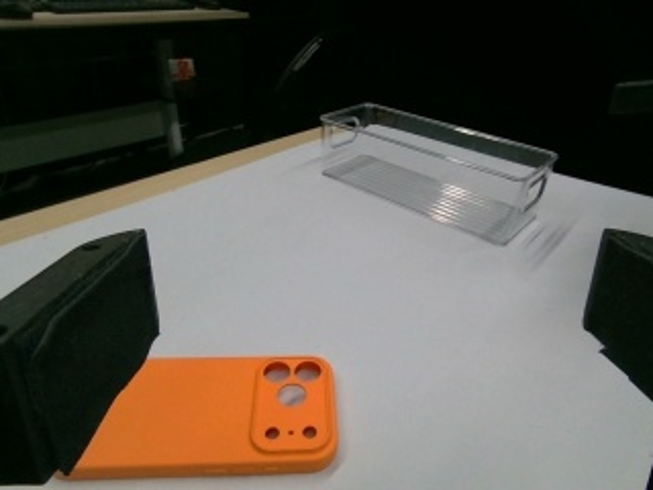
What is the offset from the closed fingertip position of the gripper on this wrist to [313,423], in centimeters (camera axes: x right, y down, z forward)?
(-2.1, 9.7, 13.5)

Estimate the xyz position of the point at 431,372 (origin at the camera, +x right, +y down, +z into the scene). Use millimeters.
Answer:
(71, 86, 297)

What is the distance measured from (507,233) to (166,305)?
32.2 cm

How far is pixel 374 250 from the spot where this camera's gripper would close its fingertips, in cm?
31.6

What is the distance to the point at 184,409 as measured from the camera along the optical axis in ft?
0.835

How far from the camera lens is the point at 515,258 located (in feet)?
1.374

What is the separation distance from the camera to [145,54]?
1.822 meters

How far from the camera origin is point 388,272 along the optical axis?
0.395 metres

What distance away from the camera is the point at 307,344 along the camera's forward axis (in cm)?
31.8

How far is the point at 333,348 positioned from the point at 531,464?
5.52 inches

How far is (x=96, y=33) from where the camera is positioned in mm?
1050

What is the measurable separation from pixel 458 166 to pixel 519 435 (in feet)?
0.910

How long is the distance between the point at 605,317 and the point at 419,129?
506 mm

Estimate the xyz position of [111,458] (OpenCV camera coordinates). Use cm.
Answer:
(-11.0, 10.9, 23.0)

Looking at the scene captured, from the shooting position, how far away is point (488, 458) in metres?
0.244

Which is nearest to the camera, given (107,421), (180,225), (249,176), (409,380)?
(107,421)

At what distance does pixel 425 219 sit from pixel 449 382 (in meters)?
0.227

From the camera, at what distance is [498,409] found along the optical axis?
27.2cm

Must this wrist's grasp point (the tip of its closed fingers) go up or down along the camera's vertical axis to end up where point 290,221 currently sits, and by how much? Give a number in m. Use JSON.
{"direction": "up", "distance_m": 0.027}

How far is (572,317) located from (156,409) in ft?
1.021

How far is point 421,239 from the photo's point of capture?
44.4 cm

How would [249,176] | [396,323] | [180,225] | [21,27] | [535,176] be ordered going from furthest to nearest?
[21,27]
[249,176]
[180,225]
[535,176]
[396,323]

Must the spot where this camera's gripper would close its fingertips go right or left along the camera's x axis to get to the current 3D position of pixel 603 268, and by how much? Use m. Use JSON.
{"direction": "right", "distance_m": 0.042}

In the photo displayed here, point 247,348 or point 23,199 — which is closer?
point 247,348

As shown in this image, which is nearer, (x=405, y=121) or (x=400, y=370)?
(x=400, y=370)

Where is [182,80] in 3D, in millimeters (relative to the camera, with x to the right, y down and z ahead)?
(-651, -746, 2031)

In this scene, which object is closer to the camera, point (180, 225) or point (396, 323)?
point (396, 323)
